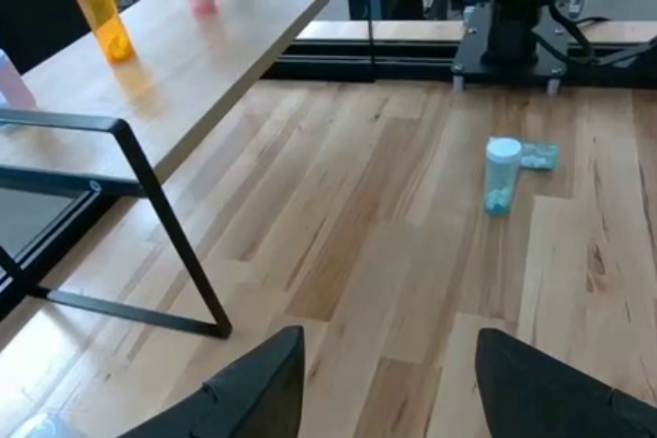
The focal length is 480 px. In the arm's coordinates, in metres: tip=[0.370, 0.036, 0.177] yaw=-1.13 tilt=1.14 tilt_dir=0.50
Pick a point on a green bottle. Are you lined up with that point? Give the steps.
Green bottle: pixel (503, 174)
Spot straight below the gripper: below the picture
Gap right in the picture ≈ 0.091 m
Gap up in the picture ≈ 0.263 m
Picture right, in the arm's axes = (cos(yaw), sin(yaw)) = (cos(-1.13), sin(-1.13)) = (0.427, -0.904)
Picture up, in the arm's axes = (-sin(yaw), cos(yaw)) = (0.904, 0.427)
Move = gap right × picture right + gap up × picture up = 0.091 × (0.427, -0.904) + 0.263 × (0.904, 0.427) = (0.277, 0.030) m
Target = tip + move = (0.370, 0.036) + (0.277, 0.030) = (0.647, 0.066) m
Length of the move = √(0.277² + 0.030²) = 0.279 m
Lined up (within 0.02 m)? 0.279 ≥ 0.02, so no
